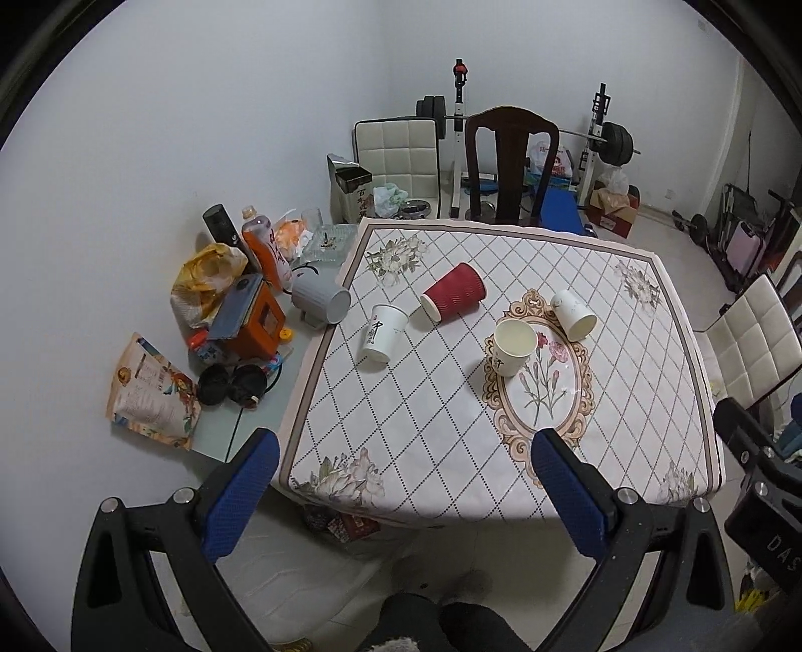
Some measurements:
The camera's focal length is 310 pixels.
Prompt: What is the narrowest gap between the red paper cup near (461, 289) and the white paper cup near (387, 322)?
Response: about 0.045 m

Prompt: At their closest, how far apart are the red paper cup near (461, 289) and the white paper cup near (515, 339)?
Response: about 0.092 m

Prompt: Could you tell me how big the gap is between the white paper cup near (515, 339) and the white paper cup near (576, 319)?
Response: about 0.097 m

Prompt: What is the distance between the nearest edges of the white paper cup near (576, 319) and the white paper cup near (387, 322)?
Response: about 0.285 m

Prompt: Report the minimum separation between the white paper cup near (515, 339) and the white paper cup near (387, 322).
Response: about 0.155 m

